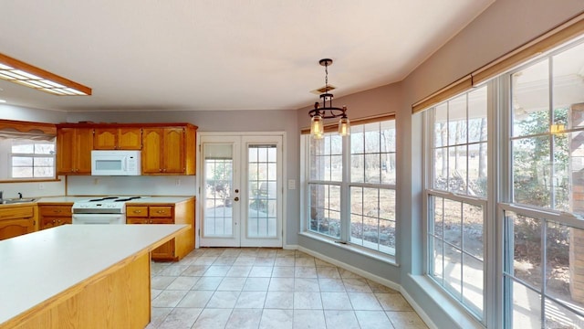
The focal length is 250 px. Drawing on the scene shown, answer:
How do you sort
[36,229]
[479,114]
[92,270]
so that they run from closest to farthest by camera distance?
1. [92,270]
2. [479,114]
3. [36,229]

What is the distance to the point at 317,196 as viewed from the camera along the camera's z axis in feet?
13.1

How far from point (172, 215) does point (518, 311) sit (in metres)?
3.79

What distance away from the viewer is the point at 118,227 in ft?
7.35

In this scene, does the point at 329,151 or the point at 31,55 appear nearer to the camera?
the point at 31,55

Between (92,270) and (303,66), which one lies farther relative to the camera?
(303,66)

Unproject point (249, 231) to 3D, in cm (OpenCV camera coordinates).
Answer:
(-74, 116, 436)

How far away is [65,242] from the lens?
1.76 meters

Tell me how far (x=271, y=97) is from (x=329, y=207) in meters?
1.84

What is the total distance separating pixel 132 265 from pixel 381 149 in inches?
111

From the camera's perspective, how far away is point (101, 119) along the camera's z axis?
441 cm

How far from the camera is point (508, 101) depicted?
1.52 metres

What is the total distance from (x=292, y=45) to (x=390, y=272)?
105 inches

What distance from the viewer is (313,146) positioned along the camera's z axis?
4.06 metres

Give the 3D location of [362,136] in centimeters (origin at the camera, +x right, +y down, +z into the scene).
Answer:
(94, -37, 334)

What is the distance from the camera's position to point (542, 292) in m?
1.30

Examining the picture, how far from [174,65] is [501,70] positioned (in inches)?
101

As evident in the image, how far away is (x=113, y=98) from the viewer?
3.62 metres

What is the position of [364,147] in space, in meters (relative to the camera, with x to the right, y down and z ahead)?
(0.96, -0.22, 3.31)

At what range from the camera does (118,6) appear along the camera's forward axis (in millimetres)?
1520

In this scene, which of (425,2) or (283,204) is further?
(283,204)

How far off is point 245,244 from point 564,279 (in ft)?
12.7

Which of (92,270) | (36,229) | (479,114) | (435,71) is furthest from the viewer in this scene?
(36,229)
